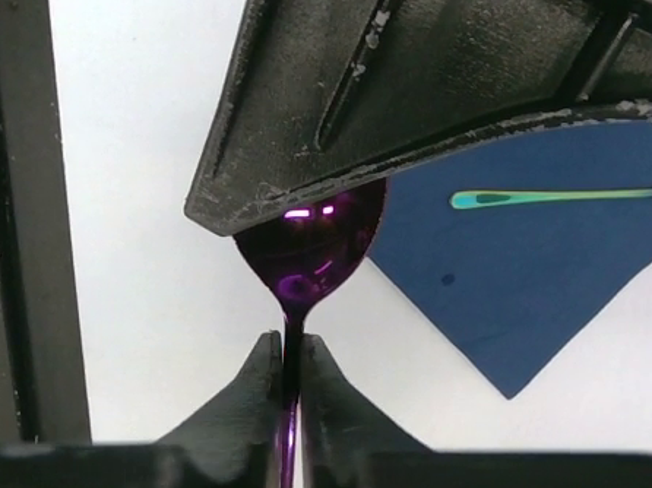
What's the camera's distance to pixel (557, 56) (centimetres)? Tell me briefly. The range from the camera to pixel (557, 56) is 10.6 cm.
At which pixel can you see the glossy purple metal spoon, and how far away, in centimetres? (301, 257), 13.6 cm
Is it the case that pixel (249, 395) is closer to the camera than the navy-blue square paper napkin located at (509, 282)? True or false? true
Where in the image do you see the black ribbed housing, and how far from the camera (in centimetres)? (480, 56), 10.9 cm
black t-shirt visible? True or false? false
